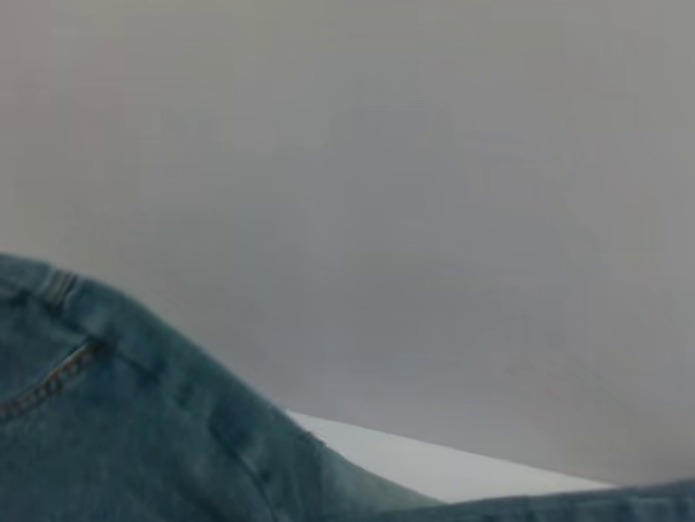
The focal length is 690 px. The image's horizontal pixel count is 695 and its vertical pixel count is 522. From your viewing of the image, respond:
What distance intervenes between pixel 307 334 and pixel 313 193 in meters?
0.096

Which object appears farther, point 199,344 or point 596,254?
point 199,344

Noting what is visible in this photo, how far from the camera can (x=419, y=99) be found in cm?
34.4

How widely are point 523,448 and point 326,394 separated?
4.99 inches

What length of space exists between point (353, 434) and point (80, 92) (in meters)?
0.269

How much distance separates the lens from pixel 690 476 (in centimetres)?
37.5

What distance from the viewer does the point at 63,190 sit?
18.49 inches

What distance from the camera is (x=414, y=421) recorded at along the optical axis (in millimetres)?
433

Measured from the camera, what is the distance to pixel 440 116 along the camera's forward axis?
0.344 meters

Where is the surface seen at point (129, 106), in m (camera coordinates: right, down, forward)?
(-0.130, -0.092, 0.419)

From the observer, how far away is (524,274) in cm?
36.3

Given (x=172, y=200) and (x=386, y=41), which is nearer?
(x=386, y=41)

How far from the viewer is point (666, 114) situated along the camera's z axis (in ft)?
0.992

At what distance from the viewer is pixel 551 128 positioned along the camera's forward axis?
1.064ft

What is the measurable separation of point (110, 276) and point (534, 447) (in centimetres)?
30.2

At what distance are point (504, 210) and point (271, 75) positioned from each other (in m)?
0.142

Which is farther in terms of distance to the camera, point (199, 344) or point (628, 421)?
point (199, 344)

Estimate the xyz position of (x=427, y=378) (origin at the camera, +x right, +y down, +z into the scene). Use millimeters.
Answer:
(48, 71, 416)

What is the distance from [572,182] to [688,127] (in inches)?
2.13

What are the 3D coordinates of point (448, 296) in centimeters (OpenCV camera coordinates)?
(5.6, 2.0, 38.6)

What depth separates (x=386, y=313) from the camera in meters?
0.408
